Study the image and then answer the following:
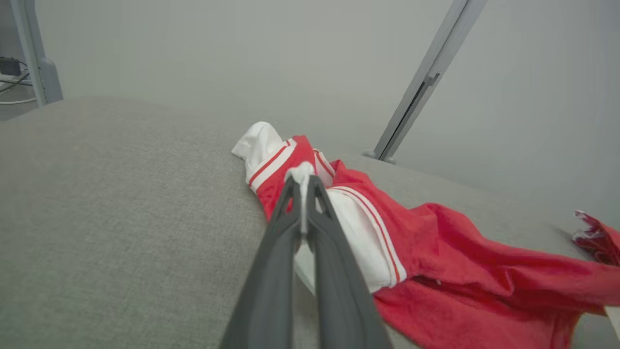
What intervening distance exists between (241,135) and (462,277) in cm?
31.7

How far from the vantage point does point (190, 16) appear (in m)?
0.549

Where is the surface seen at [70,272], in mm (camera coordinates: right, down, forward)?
(-157, 69, 147)

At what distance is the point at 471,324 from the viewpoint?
0.175 meters

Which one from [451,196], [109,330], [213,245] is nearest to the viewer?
[109,330]

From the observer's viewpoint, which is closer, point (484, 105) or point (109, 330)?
point (109, 330)

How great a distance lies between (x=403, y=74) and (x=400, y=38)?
8.7 cm

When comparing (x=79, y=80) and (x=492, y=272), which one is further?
(x=79, y=80)

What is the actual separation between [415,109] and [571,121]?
0.459 metres

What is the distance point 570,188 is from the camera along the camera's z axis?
76.8 centimetres

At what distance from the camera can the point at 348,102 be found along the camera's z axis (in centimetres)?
65.5

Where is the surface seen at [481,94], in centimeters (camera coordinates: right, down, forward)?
(46.1, -19.6, 62.2)

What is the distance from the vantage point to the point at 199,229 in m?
0.199

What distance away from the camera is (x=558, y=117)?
2.096ft

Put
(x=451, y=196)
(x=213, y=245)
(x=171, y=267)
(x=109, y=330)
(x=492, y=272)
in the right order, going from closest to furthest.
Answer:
1. (x=109, y=330)
2. (x=171, y=267)
3. (x=213, y=245)
4. (x=492, y=272)
5. (x=451, y=196)

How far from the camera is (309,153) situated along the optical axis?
0.920 ft

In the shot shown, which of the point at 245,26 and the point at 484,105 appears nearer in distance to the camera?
the point at 245,26

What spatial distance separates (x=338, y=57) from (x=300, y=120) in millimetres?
197

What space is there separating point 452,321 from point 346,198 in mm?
125

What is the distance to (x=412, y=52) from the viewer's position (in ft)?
1.895

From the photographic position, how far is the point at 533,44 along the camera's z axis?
1.789ft

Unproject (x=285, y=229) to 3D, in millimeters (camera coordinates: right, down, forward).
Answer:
(-8, 20, 75)

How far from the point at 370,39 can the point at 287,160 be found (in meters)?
0.462
